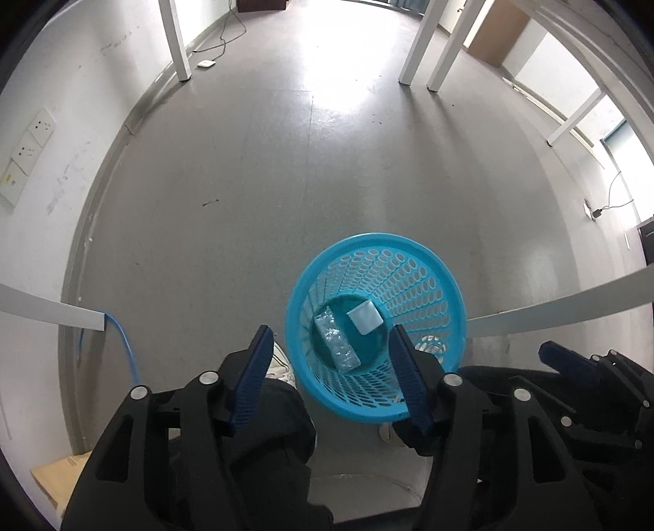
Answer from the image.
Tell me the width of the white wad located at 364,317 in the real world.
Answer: About 6.1 cm
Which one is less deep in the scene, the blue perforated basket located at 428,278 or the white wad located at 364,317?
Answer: The blue perforated basket
